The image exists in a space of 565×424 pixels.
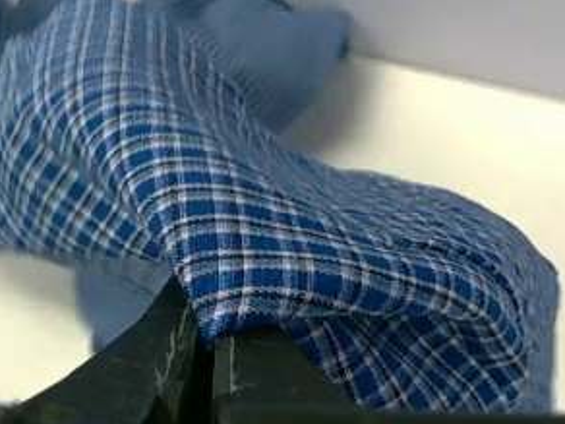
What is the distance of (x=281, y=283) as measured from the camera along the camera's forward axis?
11.7 cm

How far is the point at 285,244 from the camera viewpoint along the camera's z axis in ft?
0.403

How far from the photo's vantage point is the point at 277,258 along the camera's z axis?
0.120 meters

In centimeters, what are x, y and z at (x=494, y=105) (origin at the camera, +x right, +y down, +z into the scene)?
(19.6, -9.9, 70.9)

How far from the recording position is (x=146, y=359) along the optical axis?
0.302ft

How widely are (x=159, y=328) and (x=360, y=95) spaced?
0.678 metres

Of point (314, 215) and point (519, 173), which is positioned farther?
point (519, 173)

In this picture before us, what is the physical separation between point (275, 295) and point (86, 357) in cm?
62.9

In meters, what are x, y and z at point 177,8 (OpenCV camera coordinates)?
(-0.107, -0.206, 0.756)

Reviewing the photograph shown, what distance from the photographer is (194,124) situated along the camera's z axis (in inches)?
5.70

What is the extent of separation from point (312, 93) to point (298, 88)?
0.017 m

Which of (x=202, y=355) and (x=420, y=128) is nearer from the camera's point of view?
(x=202, y=355)

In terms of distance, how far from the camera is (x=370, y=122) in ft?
2.437

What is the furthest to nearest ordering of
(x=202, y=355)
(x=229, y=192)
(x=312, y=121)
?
1. (x=312, y=121)
2. (x=229, y=192)
3. (x=202, y=355)

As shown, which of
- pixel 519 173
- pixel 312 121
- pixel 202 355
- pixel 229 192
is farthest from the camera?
pixel 312 121

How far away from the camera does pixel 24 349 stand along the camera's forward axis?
731mm

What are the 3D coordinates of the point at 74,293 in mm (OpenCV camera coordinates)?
(-207, 80, 748)

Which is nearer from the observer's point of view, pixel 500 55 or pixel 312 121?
pixel 500 55

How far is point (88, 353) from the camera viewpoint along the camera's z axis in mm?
707

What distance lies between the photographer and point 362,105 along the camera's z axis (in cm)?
75.5

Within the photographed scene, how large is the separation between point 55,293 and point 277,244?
2.218 ft

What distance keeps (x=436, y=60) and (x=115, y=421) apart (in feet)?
2.298
